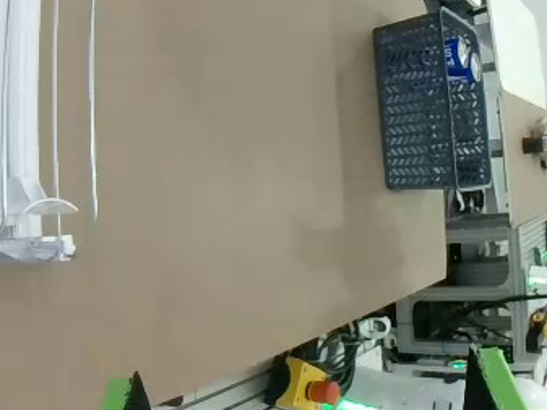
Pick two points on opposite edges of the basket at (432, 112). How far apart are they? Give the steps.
Real size ≈ 27.8 cm
Edges: (424, 15), (439, 186)
Size in pixels = √((439 − 424)² + (186 − 15)²) = 172 px
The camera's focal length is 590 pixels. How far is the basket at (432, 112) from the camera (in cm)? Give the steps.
Distance = focal length × real size / size in pixels = 590 × 27.8 / 172 = 95.4 cm
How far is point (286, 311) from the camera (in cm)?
71.3
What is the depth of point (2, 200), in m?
0.40
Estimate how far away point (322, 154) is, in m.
0.80
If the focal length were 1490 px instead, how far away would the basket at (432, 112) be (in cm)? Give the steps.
Distance = focal length × real size / size in pixels = 1490 × 27.8 / 172 = 240.8 cm
